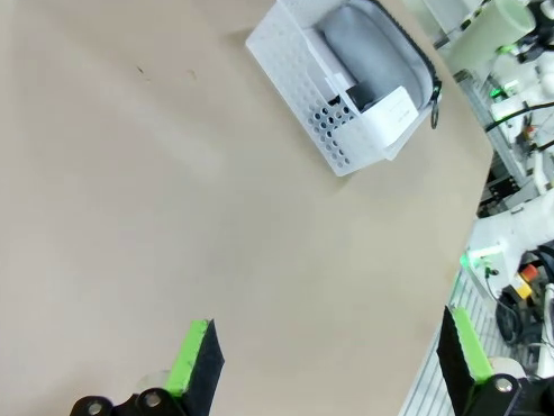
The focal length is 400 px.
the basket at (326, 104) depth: 42.5cm
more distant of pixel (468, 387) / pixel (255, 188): pixel (255, 188)
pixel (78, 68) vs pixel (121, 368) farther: pixel (78, 68)
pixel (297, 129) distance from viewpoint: 45.3cm
